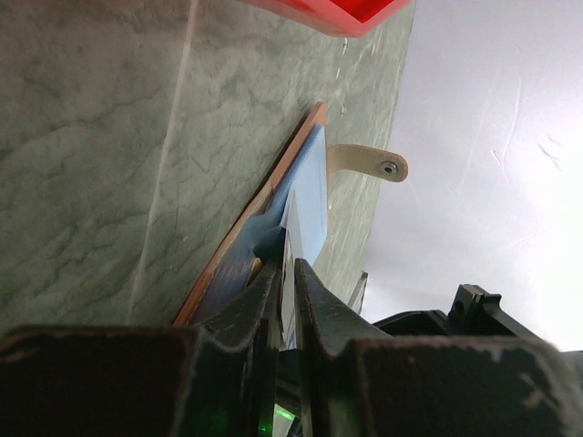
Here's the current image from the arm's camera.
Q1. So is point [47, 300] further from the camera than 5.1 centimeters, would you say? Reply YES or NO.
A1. YES

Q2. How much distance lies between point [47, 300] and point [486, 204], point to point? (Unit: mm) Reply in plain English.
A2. The straight-line distance between point [47, 300] and point [486, 204] is 537 millimeters.

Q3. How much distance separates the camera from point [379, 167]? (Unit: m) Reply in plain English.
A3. The camera sees point [379, 167] at a depth of 0.207 meters.

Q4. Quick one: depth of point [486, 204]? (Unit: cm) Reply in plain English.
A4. Measured from the camera, point [486, 204] is 49.7 centimeters away.

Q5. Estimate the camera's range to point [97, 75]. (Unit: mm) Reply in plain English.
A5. The distance between the lens and point [97, 75] is 67 millimeters.

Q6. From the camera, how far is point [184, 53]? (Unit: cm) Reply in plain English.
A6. Point [184, 53] appears at a camera distance of 8.7 centimeters.

